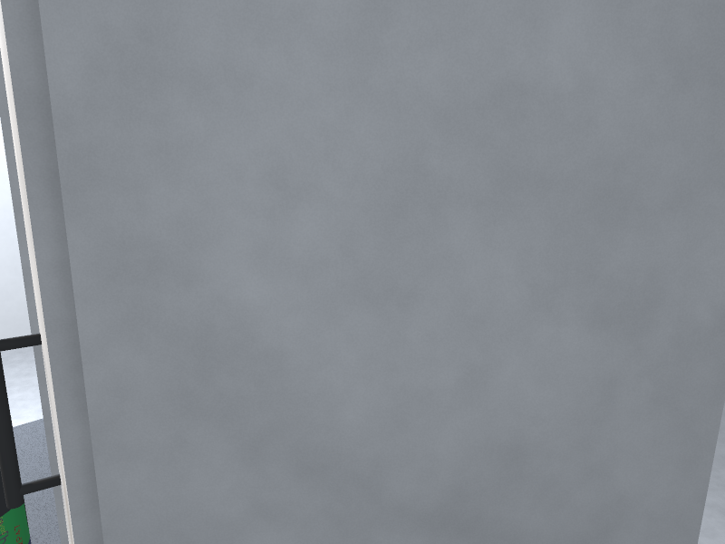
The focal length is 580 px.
z offset pixel (x=31, y=510) from pixel (x=439, y=534) (centimeters): 49.9
sensor-to-pixel (x=14, y=534) distance (centimeters): 55.1
less depth (pixel (x=430, y=338) vs pixel (x=43, y=459)): pixel (x=430, y=338)
lens-to-pixel (x=31, y=526) distance (centimeters): 75.0
